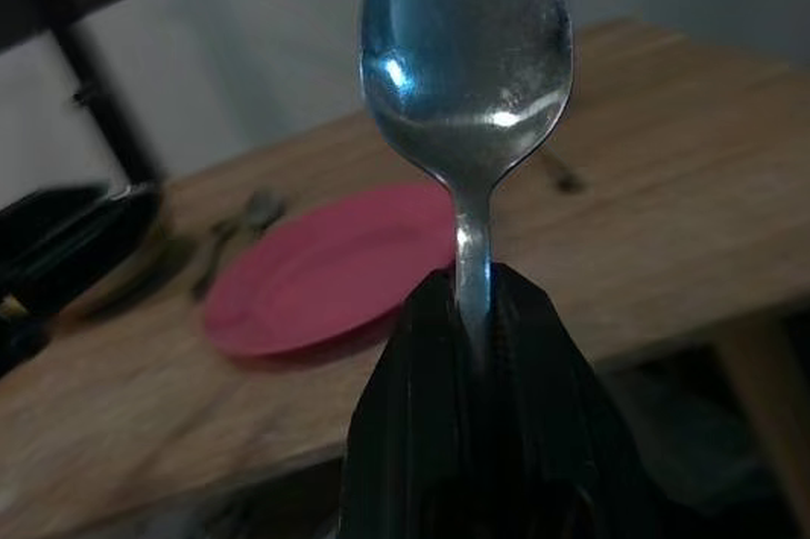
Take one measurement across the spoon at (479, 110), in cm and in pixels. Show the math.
Real size ≈ 3.8 cm
Edge pixels: (370, 110), (564, 110)
Size in the image = 564 - 370 = 194 px
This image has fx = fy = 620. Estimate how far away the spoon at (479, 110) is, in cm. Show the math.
Depth = focal length · real size / size in the image = 620 · 3.8 / 194 = 12.1 cm
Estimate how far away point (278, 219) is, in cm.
61.8
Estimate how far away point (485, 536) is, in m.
0.072
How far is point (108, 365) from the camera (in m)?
0.499
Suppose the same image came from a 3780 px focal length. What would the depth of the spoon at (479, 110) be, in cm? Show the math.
Depth = focal length · real size / size in the image = 3780 · 3.8 / 194 = 74.0 cm
